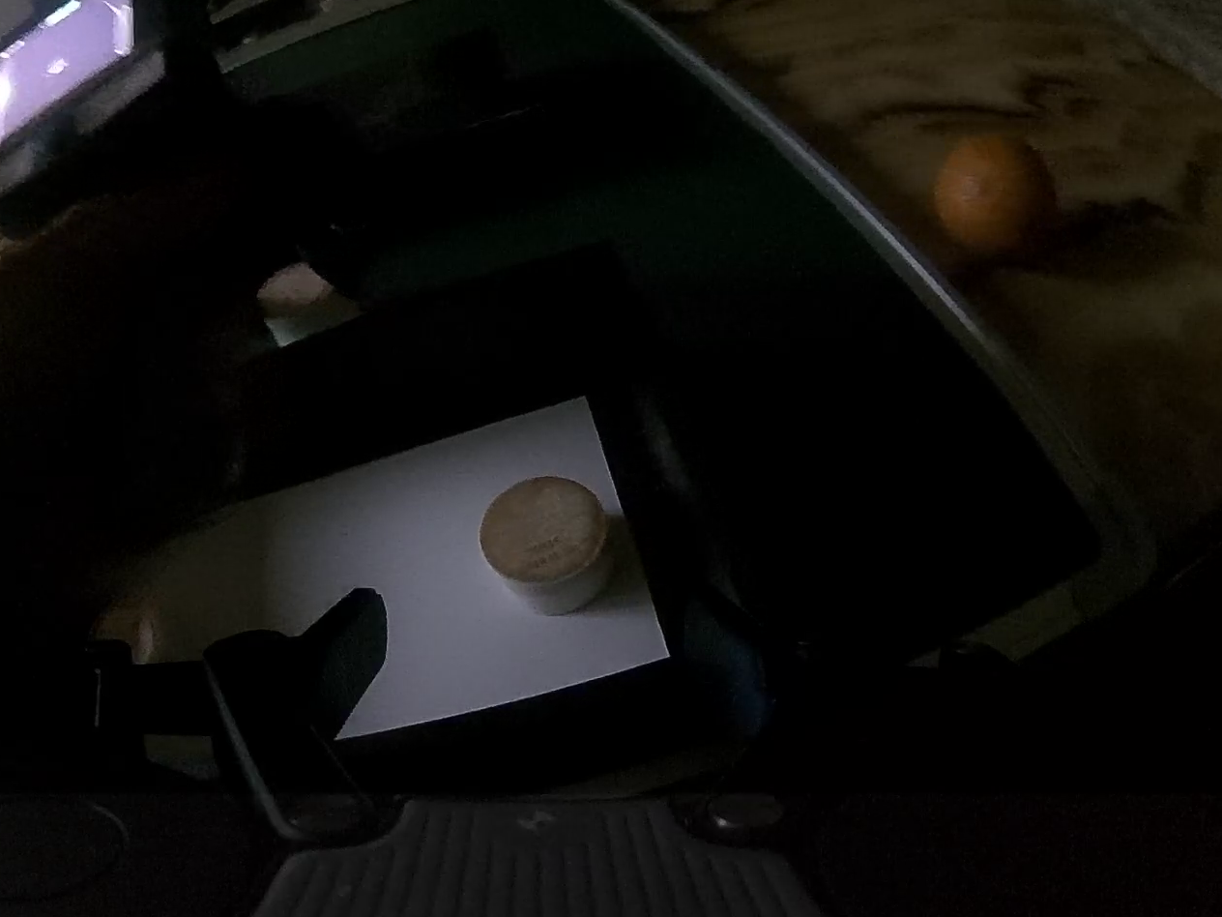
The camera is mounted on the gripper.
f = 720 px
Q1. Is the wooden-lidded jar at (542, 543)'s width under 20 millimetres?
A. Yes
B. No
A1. B

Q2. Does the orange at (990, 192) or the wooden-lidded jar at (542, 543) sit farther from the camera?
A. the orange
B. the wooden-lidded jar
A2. A

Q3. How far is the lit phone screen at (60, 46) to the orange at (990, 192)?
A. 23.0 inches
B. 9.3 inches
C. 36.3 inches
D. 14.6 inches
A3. D

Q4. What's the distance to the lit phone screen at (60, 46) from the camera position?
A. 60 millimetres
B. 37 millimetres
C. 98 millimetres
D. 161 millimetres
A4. D

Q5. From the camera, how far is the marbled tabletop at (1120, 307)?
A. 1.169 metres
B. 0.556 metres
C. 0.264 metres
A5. C

